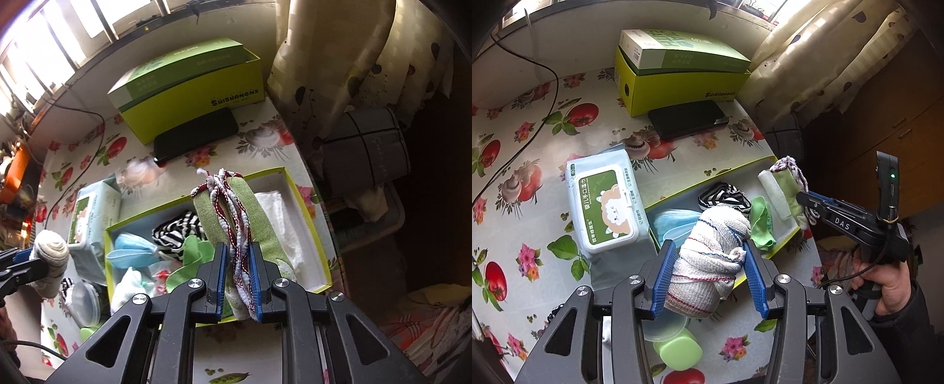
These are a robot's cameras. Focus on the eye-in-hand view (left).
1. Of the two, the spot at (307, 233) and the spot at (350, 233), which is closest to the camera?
The spot at (307, 233)
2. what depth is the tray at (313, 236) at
18.3 centimeters
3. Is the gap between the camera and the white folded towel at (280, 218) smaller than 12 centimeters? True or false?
False
